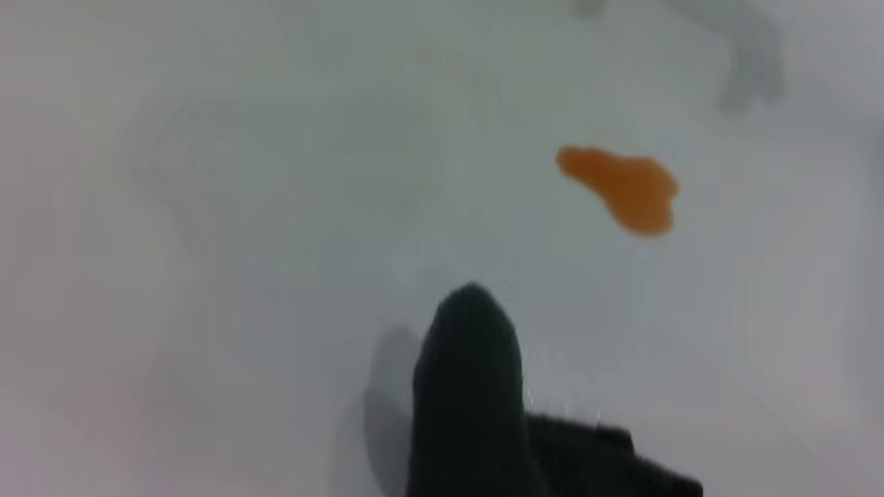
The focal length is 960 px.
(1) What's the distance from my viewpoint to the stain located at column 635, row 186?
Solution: 13.7 inches.
